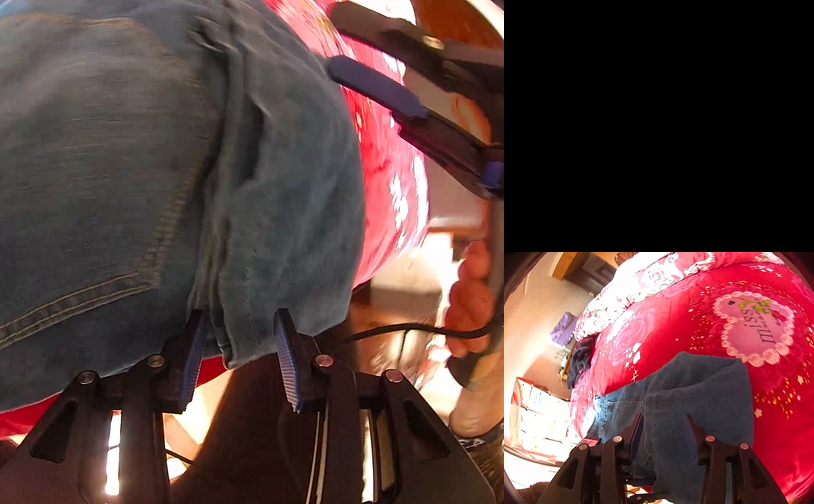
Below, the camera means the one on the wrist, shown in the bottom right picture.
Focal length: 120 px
Do you think the pants seen at <697, 391> or the blanket seen at <668, 329> is closer to the camera?
Answer: pants
What's the depth of pixel <664, 342> in this frame, in centimeters? Just the number.
Answer: 29.1
Could you estimate how far pixel <581, 400> is from the camera, in centimeters? Just the number.
Answer: 57.5
